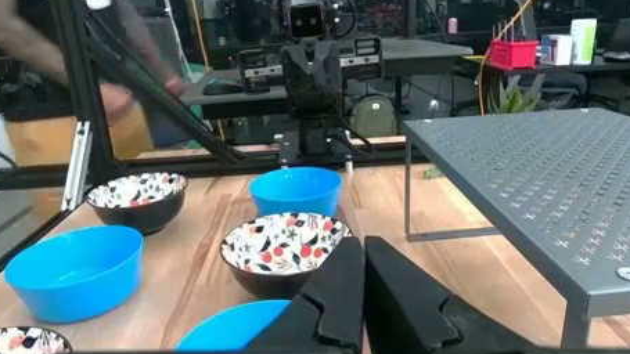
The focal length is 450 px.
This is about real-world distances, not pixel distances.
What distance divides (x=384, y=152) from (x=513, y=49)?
1.630 meters

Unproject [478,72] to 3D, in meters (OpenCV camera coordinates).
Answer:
(0.922, -0.589, 2.509)

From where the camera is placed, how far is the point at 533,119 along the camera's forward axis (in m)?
0.460

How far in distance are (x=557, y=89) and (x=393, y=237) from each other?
2.478 meters

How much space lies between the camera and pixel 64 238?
1.550 ft

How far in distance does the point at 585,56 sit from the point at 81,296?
2370 mm

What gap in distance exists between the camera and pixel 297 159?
2.468 feet

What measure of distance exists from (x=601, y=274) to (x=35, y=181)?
84.9cm

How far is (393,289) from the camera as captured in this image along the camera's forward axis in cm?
7.6

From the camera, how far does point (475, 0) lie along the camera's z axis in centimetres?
305.5

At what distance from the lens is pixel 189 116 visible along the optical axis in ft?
2.441

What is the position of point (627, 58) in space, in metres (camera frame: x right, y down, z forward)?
(1.478, -0.560, 2.075)

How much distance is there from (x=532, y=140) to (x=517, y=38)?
2284 mm

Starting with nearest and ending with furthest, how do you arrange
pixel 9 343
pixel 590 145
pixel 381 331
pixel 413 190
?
pixel 381 331 < pixel 9 343 < pixel 590 145 < pixel 413 190

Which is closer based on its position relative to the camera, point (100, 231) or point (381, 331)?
point (381, 331)

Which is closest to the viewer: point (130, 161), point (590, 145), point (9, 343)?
point (9, 343)

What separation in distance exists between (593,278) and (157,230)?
489 millimetres

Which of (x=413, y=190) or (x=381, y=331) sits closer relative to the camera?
(x=381, y=331)

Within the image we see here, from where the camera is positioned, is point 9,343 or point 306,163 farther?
point 306,163

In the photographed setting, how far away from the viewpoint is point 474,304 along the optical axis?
0.390 m

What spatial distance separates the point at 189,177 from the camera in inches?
30.48

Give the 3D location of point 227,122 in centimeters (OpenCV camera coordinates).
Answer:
(-23.2, -14.6, 120.0)

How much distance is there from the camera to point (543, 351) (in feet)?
0.114
